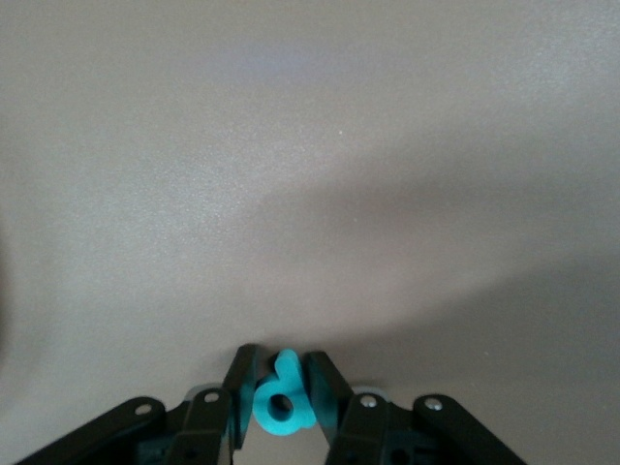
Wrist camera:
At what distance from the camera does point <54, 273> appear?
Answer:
approx. 7 in
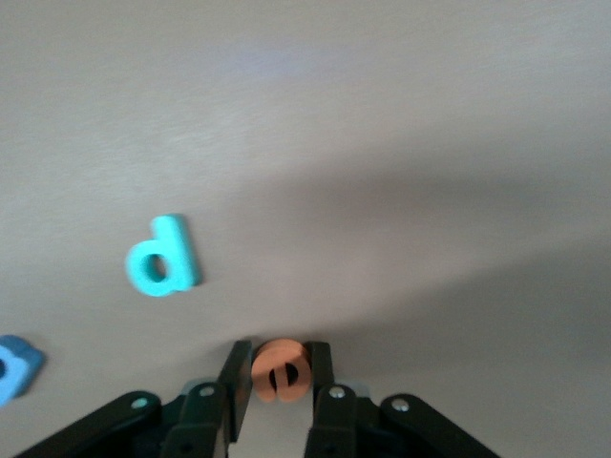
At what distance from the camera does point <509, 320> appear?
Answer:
approx. 6 in
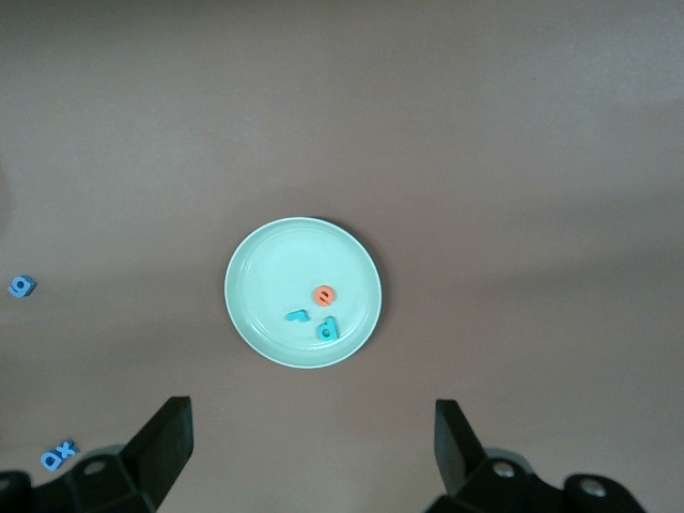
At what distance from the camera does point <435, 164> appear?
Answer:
approx. 19 in
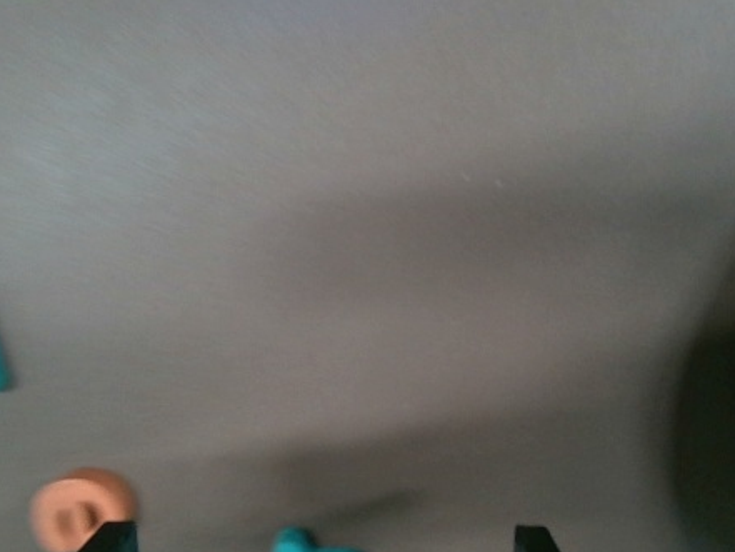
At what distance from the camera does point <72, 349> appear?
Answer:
approx. 7 in
